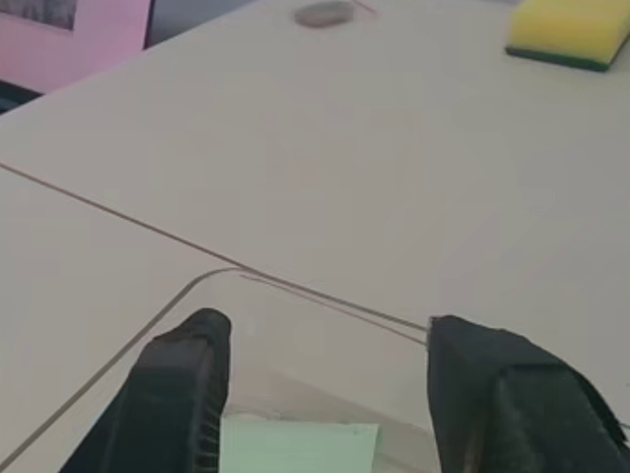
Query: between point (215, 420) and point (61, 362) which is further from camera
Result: point (61, 362)
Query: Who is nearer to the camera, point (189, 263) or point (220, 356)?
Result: point (220, 356)
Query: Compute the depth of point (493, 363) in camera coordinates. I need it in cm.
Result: 7.8
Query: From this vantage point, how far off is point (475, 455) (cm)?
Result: 7.8
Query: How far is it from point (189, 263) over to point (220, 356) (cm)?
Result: 25.4
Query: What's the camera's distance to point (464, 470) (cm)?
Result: 8.1
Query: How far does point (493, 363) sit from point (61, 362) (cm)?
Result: 23.6
